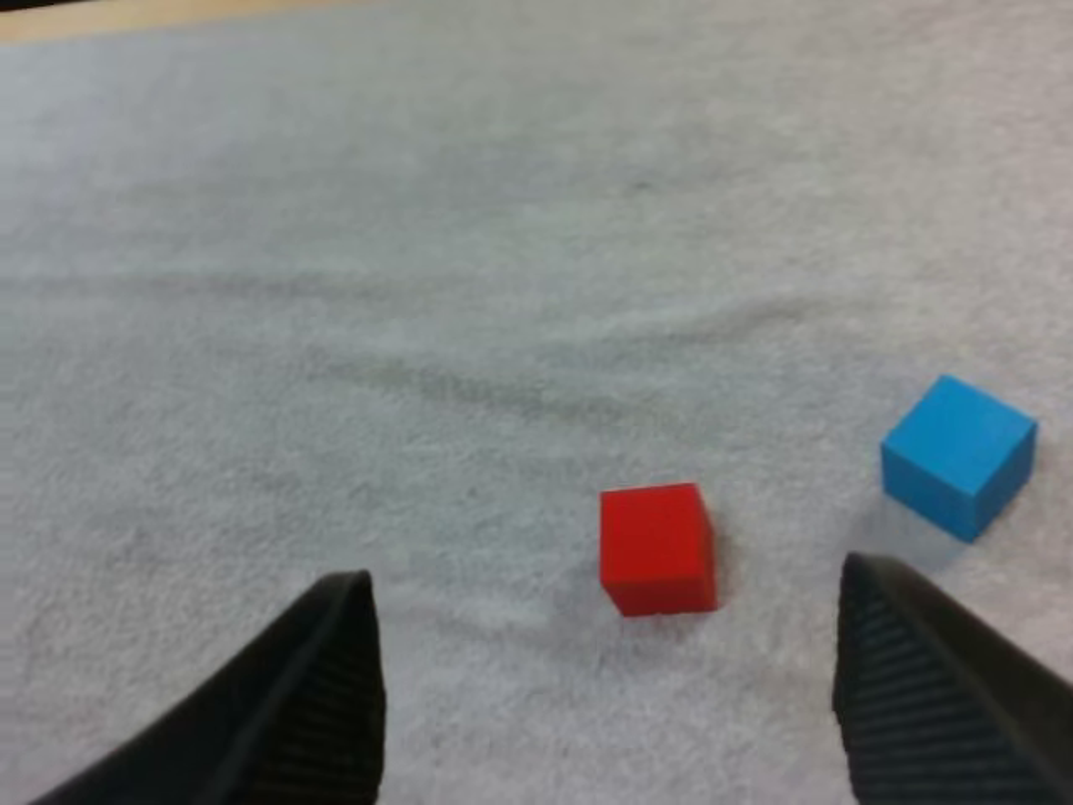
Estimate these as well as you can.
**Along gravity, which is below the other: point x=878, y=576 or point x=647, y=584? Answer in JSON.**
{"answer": "point x=647, y=584"}

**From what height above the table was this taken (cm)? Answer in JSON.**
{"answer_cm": 38.9}

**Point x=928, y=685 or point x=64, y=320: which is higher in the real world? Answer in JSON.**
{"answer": "point x=928, y=685"}

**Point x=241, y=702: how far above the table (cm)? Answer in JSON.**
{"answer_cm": 31.1}

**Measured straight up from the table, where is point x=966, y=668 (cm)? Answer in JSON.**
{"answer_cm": 29.5}

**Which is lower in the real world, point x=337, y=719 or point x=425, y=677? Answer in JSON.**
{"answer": "point x=425, y=677"}

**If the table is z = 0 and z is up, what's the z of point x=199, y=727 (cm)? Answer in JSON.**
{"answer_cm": 31.5}

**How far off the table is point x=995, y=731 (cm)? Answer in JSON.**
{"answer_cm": 29.9}

